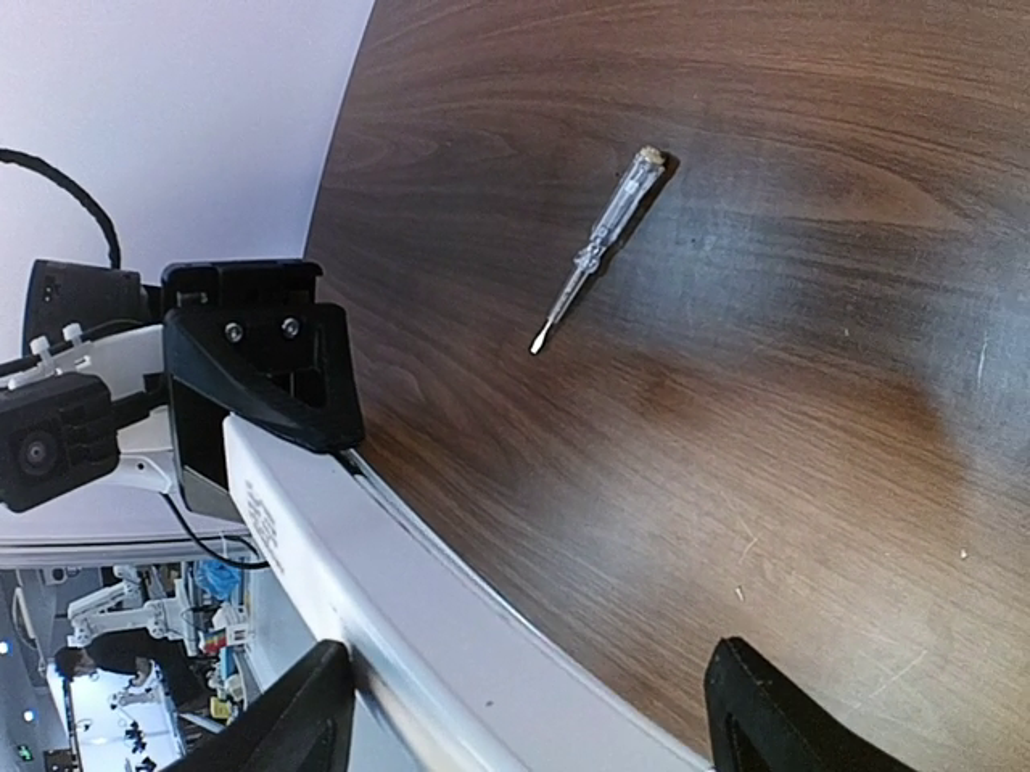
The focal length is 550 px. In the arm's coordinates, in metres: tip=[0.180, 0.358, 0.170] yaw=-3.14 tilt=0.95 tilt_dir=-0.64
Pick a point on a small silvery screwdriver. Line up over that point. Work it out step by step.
Small silvery screwdriver: pixel (638, 180)
Spot straight below the gripper: (531, 675)
Offset right in the image ~ -0.073 m (measured parallel to the ground, though from here the point appears right of the landing spot)
Offset up in the image ~ 0.169 m
Image right, in the arm's axes = (cos(yaw), sin(yaw)) = (cos(-3.14), sin(-3.14)) = (-1.000, -0.002)
Image up, in the arm's axes = (-sin(yaw), cos(yaw)) = (0.002, -1.000)
Move = offset right * image right + offset up * image up = -0.073 * (-1.000, -0.002) + 0.169 * (0.002, -1.000) = (0.073, -0.169) m
New position = tip + move = (0.180, 0.358) + (0.073, -0.169) = (0.253, 0.189) m
Distance to move = sqrt(0.073**2 + (-0.169)**2) = 0.184 m
Already lined up (within 0.02 m)? 0.184 >= 0.02, so no
